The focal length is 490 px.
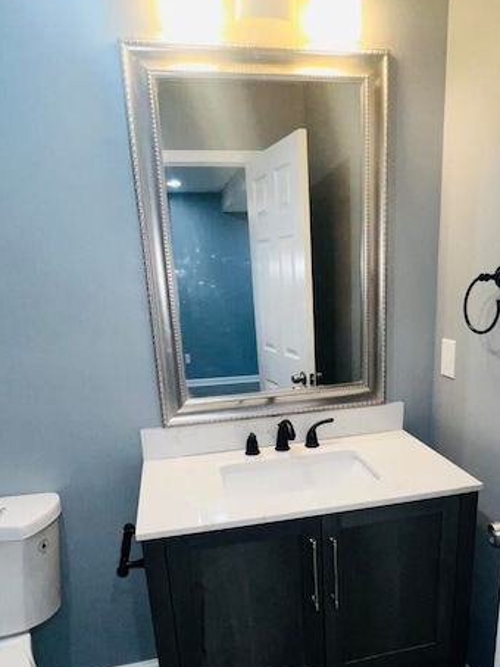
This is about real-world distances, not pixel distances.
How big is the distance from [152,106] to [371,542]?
1290 millimetres

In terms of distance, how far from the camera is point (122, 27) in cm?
146

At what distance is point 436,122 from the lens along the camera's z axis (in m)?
1.61

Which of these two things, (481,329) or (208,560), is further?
(481,329)

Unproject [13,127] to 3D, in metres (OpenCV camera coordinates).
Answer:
(-0.60, -0.50, 1.43)

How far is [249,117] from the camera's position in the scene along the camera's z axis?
1540 millimetres

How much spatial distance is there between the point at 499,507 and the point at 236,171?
4.05 feet

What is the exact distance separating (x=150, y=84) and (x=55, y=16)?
26 centimetres

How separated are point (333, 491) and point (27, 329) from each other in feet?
3.17

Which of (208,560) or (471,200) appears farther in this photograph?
(471,200)

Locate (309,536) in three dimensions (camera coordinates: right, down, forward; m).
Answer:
(0.15, 0.51, 1.12)

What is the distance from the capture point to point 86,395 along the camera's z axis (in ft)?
4.91

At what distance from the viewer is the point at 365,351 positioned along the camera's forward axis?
5.32 feet

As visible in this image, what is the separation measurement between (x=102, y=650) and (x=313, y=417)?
3.58 ft

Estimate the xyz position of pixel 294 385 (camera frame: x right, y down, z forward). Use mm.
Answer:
(153, 189, 1596)

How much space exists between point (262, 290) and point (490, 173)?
27.5 inches

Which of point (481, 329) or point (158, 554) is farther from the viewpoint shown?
point (481, 329)

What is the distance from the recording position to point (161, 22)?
1.47 metres

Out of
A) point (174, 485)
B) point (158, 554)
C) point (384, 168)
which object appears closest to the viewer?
point (158, 554)

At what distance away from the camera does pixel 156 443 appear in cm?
152

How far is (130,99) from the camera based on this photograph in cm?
145

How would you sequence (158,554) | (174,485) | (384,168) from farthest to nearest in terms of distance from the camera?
(384,168), (174,485), (158,554)

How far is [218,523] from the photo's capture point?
108 centimetres
